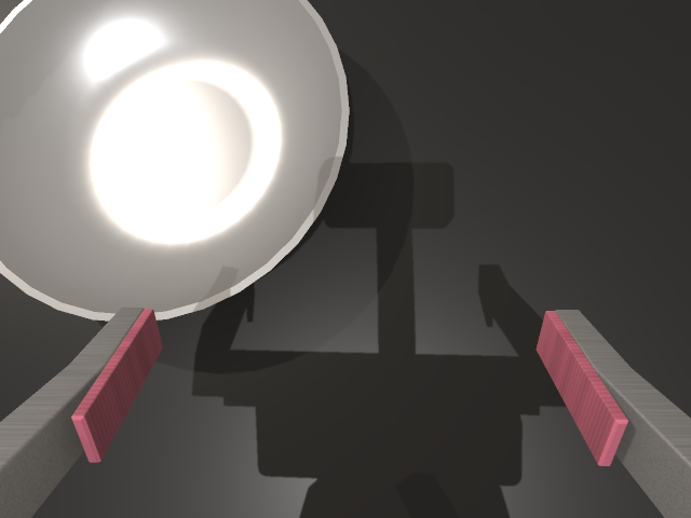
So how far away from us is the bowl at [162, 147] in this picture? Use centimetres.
about 22.0 cm
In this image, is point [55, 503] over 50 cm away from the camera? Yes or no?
no
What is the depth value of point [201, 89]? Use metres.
about 0.224 m
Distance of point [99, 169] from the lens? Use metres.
about 0.220 m
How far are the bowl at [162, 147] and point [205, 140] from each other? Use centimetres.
about 2.1 cm
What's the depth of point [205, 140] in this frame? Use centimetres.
about 21.9 cm
